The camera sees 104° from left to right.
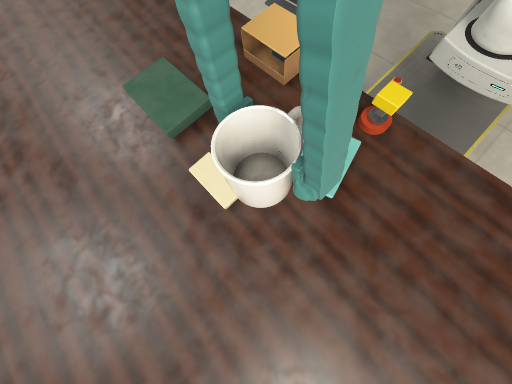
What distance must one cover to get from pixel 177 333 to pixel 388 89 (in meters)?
0.519

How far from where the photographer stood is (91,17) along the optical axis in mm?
572

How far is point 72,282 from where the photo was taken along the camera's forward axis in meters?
0.353

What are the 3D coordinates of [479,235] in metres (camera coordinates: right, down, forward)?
(0.358, 0.070, 0.320)

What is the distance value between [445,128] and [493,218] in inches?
31.49

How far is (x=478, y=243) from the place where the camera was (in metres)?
0.317

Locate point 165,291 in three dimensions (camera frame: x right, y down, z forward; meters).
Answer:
(-0.152, 0.167, 0.335)

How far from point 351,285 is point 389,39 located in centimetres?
185.2

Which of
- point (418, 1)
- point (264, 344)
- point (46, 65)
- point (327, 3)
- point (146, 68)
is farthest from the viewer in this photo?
point (418, 1)

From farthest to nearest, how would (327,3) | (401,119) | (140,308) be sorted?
(401,119) > (140,308) > (327,3)

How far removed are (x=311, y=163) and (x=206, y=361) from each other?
0.336m

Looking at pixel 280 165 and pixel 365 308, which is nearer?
pixel 280 165

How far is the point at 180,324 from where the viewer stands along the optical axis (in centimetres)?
31.9

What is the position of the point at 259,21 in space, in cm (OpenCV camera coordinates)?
(0.7, -35.4, 41.4)

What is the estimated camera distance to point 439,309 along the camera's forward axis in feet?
0.969

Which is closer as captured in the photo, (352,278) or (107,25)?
(352,278)

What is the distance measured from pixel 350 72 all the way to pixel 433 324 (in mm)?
382

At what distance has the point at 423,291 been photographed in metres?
0.304

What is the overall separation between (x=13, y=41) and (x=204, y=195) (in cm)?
76.1

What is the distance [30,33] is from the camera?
57.5 cm

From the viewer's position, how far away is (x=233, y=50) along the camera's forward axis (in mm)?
173

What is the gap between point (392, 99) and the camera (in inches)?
12.61

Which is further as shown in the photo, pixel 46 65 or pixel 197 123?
pixel 46 65
